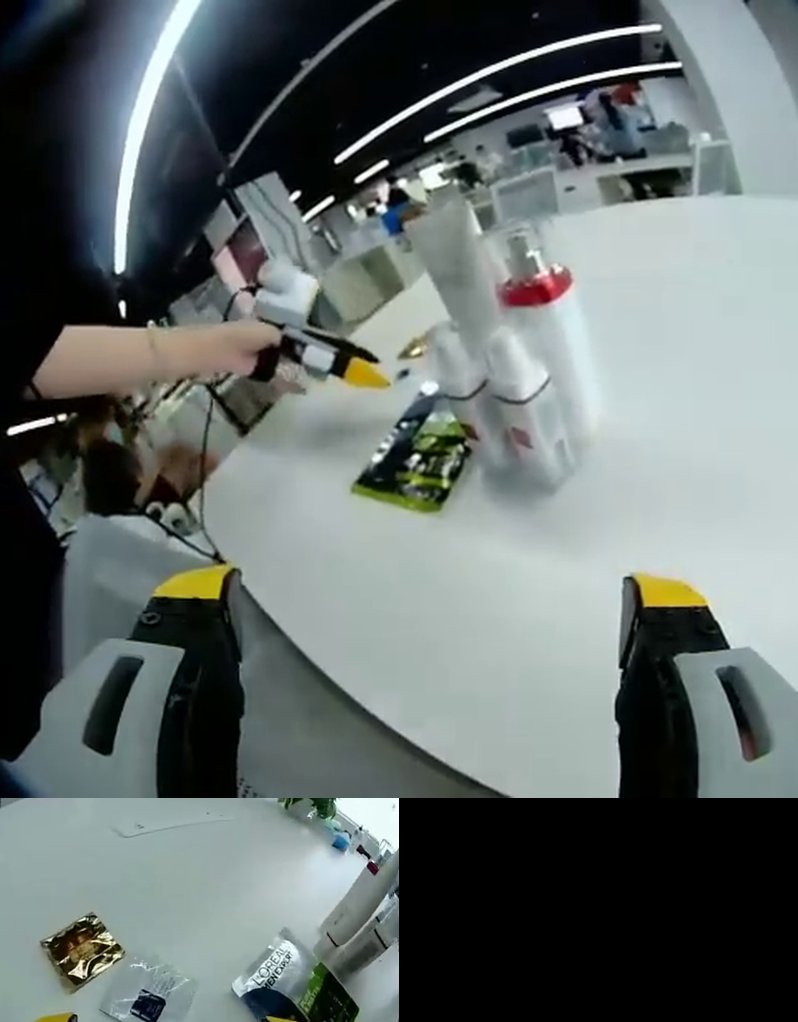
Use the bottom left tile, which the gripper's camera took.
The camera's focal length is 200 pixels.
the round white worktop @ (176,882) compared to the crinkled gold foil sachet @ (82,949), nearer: The crinkled gold foil sachet
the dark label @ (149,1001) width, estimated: 2.2 cm
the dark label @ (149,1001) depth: 15.1 cm
